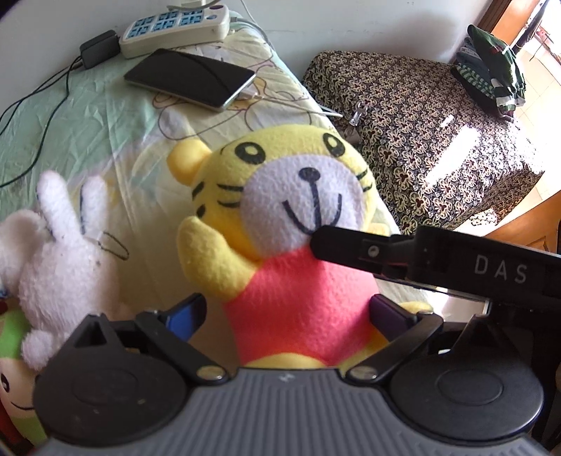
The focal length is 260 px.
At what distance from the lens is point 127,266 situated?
0.598 ft

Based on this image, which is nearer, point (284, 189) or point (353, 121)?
point (284, 189)

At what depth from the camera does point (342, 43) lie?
1.778ft

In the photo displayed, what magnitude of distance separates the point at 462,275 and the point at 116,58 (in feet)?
1.590

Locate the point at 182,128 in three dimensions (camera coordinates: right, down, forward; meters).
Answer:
(-0.108, -0.105, 0.234)

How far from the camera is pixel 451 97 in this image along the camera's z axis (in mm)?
552

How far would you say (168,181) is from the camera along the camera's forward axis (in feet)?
0.698

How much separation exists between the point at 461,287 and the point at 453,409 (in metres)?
0.049

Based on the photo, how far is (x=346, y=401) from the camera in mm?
50

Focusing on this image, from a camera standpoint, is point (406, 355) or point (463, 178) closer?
point (406, 355)

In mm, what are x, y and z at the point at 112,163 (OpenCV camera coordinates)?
(-178, -70, 212)

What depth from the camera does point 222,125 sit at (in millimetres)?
241

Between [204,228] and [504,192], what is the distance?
0.884m

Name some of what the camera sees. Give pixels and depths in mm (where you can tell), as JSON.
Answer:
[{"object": "black adapter", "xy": [98, 49]}, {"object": "yellow tiger plush", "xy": [281, 216], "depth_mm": 132}, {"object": "white power strip", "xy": [175, 30], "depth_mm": 259}, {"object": "phone", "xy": [191, 79], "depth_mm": 249}, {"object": "patterned cloth-covered table", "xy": [421, 140], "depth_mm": 456}, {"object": "white bunny plush", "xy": [59, 252]}]

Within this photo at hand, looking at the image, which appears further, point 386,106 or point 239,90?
point 386,106

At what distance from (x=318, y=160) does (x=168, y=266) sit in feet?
0.449

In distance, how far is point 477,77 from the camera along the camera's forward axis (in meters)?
0.542

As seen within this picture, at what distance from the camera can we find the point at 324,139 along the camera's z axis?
0.156 metres
